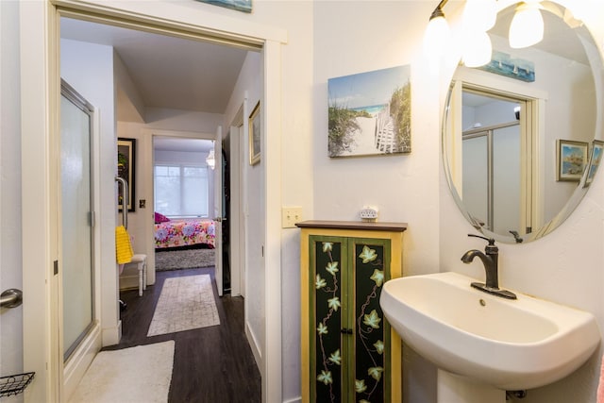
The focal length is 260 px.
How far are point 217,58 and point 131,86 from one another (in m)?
1.15

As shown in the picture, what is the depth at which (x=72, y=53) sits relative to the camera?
6.81 ft

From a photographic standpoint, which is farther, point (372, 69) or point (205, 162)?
point (205, 162)

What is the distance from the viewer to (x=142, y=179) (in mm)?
3605

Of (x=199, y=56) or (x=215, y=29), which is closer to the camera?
(x=215, y=29)

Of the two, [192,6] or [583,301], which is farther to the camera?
[192,6]

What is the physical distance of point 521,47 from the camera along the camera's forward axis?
3.02ft

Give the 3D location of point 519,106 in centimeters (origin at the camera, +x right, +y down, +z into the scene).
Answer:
(79, -34, 94)

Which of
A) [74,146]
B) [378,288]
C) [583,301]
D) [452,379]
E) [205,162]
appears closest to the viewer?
[583,301]

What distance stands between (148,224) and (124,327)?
4.98 ft

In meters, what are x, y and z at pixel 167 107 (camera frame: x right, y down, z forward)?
(-1.88, -1.32, 3.62)

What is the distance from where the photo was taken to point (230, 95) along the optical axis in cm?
319

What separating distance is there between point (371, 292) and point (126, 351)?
2.10m

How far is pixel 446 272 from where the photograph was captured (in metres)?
1.21

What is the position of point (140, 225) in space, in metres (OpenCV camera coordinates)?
(-2.25, 0.33, 3.59)

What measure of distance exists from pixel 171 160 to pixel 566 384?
7.88 meters

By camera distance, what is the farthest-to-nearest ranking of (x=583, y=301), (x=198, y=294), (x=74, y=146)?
(x=198, y=294)
(x=74, y=146)
(x=583, y=301)

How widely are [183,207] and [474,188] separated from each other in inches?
294

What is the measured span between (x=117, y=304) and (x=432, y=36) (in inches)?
113

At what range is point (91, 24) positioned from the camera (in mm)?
1883

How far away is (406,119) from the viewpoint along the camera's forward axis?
1.26 m

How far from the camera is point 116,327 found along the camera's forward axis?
7.22 feet

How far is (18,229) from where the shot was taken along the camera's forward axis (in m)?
0.99
